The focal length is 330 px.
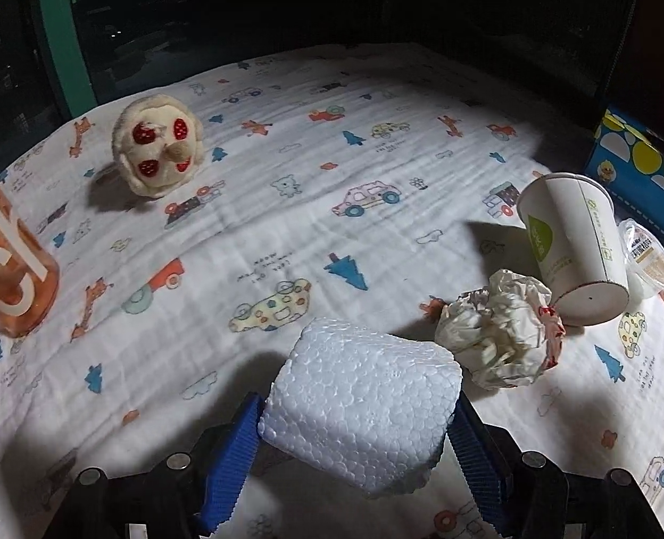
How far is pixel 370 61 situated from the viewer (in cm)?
46.7

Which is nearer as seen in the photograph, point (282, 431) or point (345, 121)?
point (282, 431)

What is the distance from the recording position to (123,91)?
330 millimetres

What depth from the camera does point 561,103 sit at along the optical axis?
435 millimetres

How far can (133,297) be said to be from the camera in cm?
18.0

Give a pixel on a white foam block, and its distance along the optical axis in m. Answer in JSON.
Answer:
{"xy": [359, 404], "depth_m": 0.100}

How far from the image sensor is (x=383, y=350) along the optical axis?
113 millimetres

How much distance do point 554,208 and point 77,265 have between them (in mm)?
349

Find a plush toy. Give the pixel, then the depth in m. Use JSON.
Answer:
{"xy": [157, 149], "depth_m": 0.212}

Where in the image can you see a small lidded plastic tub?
(649, 263)

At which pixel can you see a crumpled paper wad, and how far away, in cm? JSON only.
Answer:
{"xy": [503, 335], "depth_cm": 12.4}

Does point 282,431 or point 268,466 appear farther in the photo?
point 268,466

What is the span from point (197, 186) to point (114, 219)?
0.082m

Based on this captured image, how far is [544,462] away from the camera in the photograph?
61 mm

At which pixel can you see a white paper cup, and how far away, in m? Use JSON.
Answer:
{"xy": [575, 244], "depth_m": 0.148}

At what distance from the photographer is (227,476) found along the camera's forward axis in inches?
2.89

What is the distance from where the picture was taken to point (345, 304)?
181 millimetres

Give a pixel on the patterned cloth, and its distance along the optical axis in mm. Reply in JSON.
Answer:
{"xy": [301, 191], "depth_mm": 245}

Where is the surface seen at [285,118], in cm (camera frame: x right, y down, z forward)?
(-5.1, -16.6, 33.0)

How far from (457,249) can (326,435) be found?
6.11 inches

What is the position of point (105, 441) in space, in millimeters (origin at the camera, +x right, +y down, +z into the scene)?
(-126, 87, 128)

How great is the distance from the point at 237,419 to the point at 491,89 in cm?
55.7

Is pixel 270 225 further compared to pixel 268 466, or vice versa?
pixel 270 225
